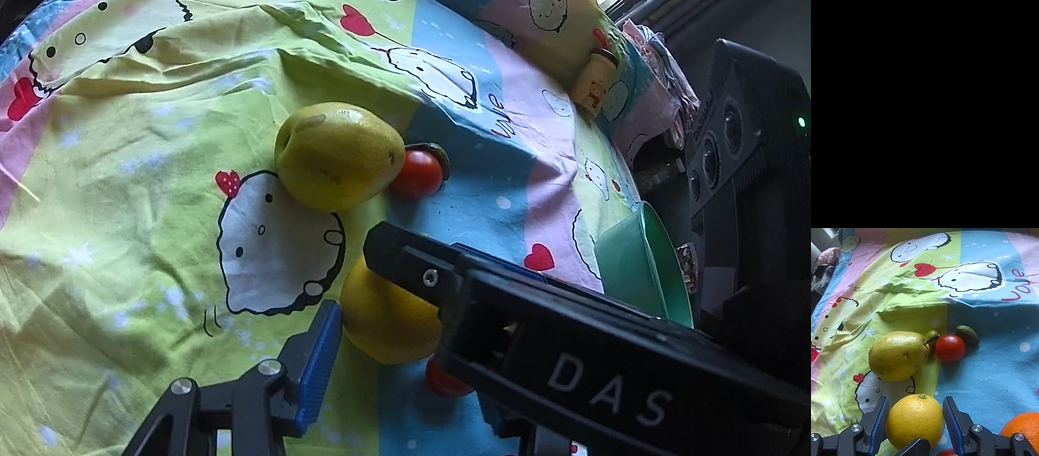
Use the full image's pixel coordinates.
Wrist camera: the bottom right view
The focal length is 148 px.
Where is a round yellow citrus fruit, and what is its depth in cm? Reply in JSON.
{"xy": [915, 421], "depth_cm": 10.5}
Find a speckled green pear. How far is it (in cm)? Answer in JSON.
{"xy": [899, 359], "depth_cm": 13.4}
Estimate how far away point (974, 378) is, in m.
0.146
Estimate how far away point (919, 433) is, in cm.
10.2
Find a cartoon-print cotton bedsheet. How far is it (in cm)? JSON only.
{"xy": [988, 366], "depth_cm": 14.4}
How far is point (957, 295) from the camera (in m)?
0.157
